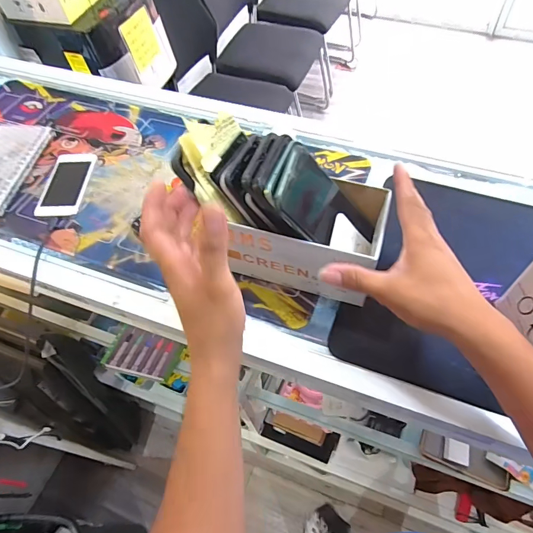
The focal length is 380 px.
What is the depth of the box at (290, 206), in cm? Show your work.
Edge pixels: (172, 168), (383, 240)
Actual size parallel to the image plane ~ 24.0 cm
Apparent size = sqrt((383 - 172)**2 + (240 - 168)**2) = 223 px
Depth = focal length * actual size / apparent size = 380 * 24.0 / 223 = 40.9 cm
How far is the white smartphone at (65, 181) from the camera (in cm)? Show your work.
Edge pixels: (77, 153), (53, 217)
Actual size parallel to the image plane ~ 9.7 cm
Apparent size = sqrt((77 - 53)**2 + (217 - 153)**2) = 68 px
Depth = focal length * actual size / apparent size = 380 * 9.7 / 68 = 54.2 cm
